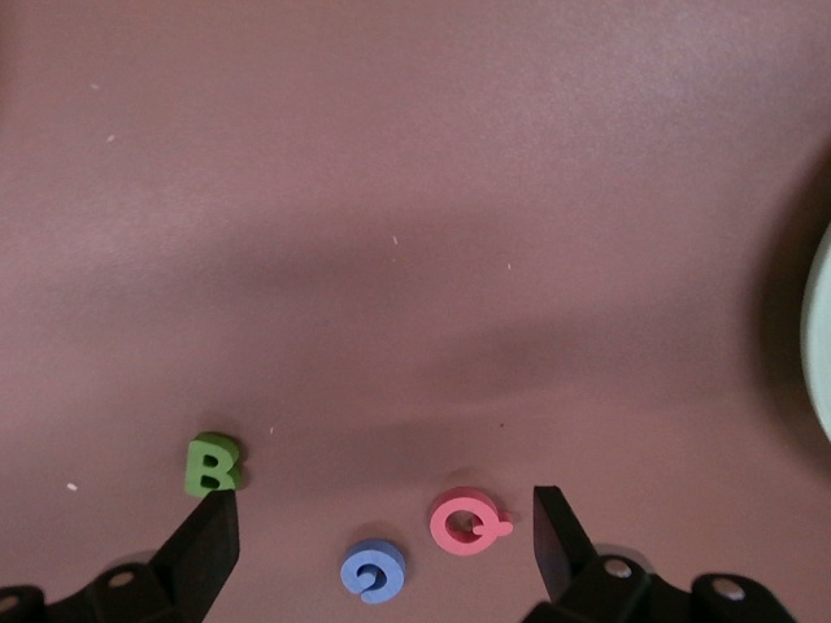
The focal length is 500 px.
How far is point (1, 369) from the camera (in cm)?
24.3
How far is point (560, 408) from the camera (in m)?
0.226
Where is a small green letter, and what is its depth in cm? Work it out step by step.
Position in the image: (212, 470)
Opposite edges: (187, 464), (234, 464)
Size in pixels = 234 − 187 = 47 px
Real size ≈ 2.3 cm
Depth = focal length × real size / size in pixels = 500 × 2.3 / 47 = 24.5 cm
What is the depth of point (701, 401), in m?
0.220
